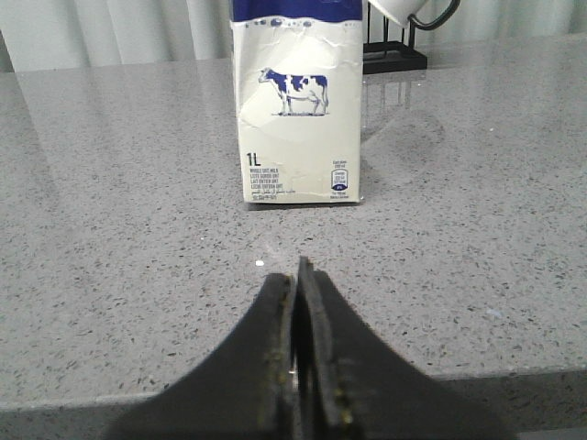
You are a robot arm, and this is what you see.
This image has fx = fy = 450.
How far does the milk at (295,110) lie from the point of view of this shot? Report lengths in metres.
Roughly 0.258 metres from the viewpoint.

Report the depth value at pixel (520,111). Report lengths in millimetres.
The camera is 425 millimetres from pixel (520,111).

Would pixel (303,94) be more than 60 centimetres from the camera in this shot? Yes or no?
no

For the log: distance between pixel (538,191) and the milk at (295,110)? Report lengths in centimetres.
Best guess: 16.6 centimetres.

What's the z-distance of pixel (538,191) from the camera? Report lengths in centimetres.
The depth is 29.1 centimetres.

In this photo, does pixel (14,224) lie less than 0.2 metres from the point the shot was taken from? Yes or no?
no

